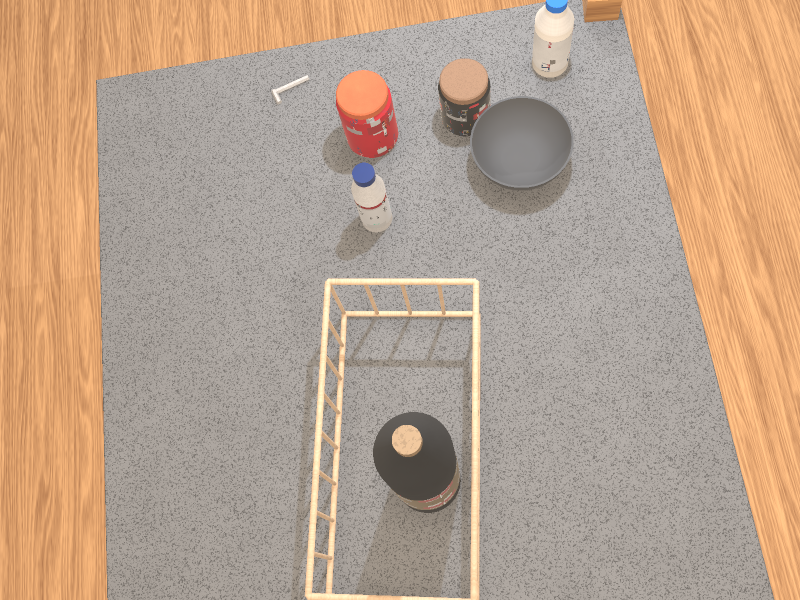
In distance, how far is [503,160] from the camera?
131.4cm

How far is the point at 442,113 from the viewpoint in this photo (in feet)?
4.294

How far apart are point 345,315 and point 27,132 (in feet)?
5.461

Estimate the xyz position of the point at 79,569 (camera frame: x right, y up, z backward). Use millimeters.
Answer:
(-761, -640, -2100)

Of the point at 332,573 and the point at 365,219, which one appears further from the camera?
the point at 365,219

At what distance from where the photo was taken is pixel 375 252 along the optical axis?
1.292m

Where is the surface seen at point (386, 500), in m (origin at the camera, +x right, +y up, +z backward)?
(-0.018, -0.267, -1.176)

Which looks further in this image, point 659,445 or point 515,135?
point 515,135

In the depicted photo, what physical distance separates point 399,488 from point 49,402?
5.156ft

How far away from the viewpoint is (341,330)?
1.249m

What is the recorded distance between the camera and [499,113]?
1.303 m

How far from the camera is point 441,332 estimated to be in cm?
124.3

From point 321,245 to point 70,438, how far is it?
1.222 meters

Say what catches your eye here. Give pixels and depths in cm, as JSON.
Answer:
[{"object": "bottle", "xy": [552, 38], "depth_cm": 126.2}, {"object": "hex key", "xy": [286, 87], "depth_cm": 138.9}]

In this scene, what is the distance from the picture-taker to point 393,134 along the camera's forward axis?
131.1cm

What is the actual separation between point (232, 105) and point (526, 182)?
48.0 cm

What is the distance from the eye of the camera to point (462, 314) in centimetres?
123.9

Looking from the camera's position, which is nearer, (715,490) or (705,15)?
(715,490)
